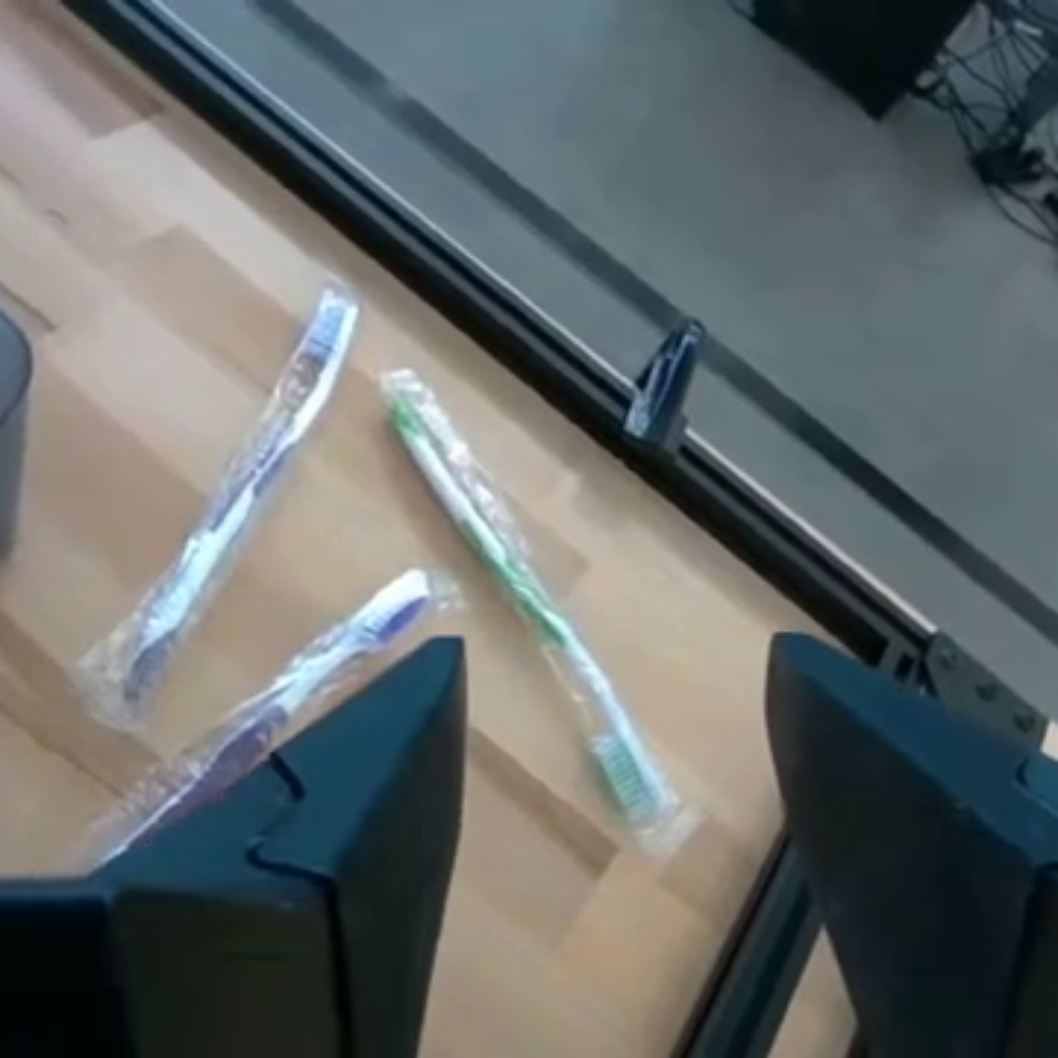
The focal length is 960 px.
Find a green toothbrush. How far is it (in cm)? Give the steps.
Pixel: (627, 765)
Edge pixels: (394, 373), (674, 846)
Size in the image = √((674 − 394)² + (846 − 373)²) = 550 px
True size ≈ 21.2 cm
Distance from the camera = focal length × true size / size in the image = 960 × 21.2 / 550 = 37.0 cm
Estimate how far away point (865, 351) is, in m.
1.994
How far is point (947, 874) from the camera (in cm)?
6.9
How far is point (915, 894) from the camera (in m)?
0.074
